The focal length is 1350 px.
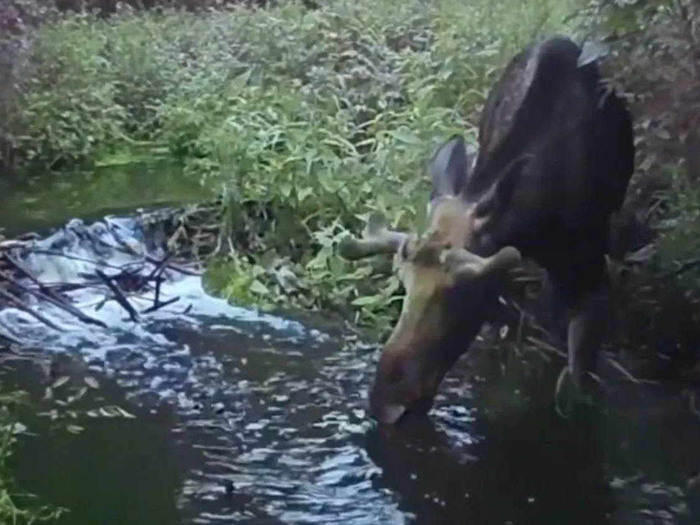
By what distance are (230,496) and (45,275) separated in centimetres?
298

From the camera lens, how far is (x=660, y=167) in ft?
18.0

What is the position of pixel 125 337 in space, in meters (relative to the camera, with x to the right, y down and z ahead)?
(-1.03, 0.35, 6.17)

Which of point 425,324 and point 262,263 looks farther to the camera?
point 262,263

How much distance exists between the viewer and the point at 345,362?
5.85 m

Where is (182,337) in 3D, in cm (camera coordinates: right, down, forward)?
(-77, 35, 621)

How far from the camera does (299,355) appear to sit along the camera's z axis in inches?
235

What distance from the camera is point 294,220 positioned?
7668 millimetres

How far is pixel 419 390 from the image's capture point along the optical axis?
4.41 meters

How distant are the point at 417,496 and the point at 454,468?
26 cm

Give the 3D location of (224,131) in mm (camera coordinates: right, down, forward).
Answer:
(-860, -894, 9189)

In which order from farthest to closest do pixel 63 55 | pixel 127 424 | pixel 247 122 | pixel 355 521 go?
pixel 63 55 > pixel 247 122 > pixel 127 424 > pixel 355 521

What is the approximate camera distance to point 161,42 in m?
12.9

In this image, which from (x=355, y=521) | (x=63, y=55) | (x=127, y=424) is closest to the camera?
(x=355, y=521)

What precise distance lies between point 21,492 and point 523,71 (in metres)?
2.27

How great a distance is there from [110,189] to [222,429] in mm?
4920

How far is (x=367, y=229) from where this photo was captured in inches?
188

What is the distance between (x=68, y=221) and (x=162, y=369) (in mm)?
2746

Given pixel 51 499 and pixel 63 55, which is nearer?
pixel 51 499

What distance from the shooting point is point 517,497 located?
4417 millimetres

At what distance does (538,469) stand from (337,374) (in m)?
1.25

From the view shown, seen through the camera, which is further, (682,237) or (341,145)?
(341,145)

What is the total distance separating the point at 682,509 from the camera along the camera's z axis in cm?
432
